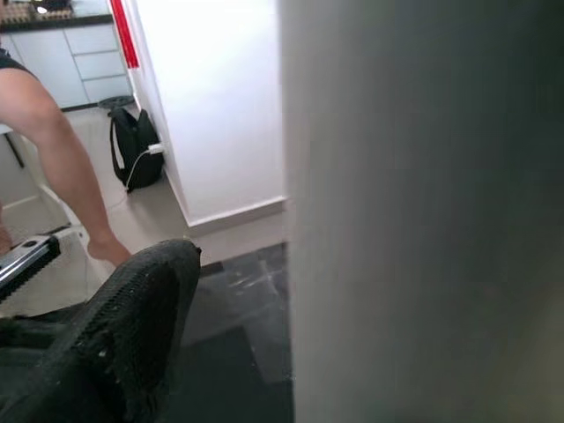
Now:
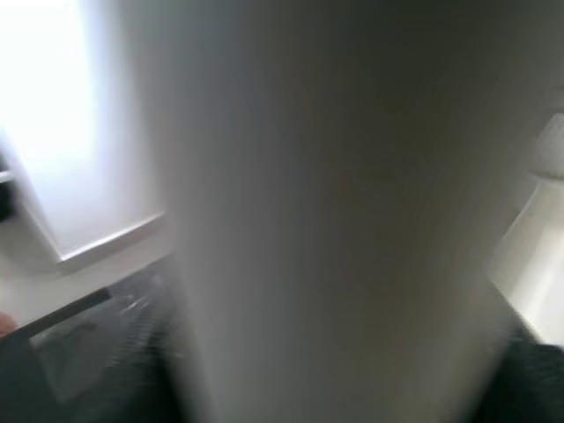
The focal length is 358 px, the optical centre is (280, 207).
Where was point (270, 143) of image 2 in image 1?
[359, 198]
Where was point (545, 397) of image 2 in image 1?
out of view
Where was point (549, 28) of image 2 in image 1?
out of view
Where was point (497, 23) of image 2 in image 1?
out of view
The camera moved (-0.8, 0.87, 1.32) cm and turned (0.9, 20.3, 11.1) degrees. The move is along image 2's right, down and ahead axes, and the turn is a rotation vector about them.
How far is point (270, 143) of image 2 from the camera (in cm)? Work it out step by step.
Match in image 1: (359, 198)
Lens distortion: small
Corrected for the turn = (359, 198) rotated by (-0.9, -20.3, -11.1) degrees = (229, 201)
Shift in y = 201 - 143 = 58 px
Pixels from centre = 201 - 207 = -6 px
Depth = (focal length * move down - pixels from centre * move ahead) / shift = (358 * 0.87 - (-6) * 1.32) / 58 = (311.46 - (-7.92)) / 58 = 319.38 / 58 = 5.5 cm
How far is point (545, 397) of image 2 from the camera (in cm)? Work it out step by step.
Match in image 1: out of view, so can't triangulate
Depth by eye ~ 5.3 cm
